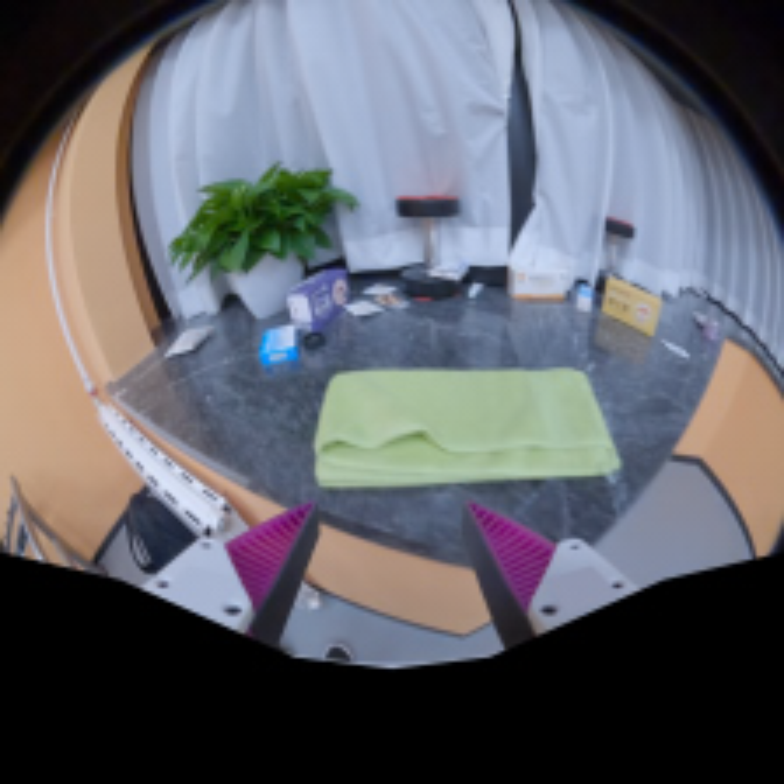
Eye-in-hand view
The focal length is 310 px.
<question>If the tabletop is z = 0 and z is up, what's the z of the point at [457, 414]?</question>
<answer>2.5 centimeters</answer>
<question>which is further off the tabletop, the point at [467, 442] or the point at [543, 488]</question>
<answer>the point at [467, 442]</answer>
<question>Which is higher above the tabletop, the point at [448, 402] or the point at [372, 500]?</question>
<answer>the point at [448, 402]</answer>
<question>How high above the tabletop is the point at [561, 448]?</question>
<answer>1.9 centimeters</answer>
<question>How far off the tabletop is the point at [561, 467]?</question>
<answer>1.5 centimeters</answer>
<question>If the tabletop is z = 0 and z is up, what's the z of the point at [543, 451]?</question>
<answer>1.8 centimeters</answer>
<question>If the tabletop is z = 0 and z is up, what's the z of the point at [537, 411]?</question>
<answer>2.5 centimeters</answer>
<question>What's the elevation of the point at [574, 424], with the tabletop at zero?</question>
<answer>2.2 centimeters</answer>
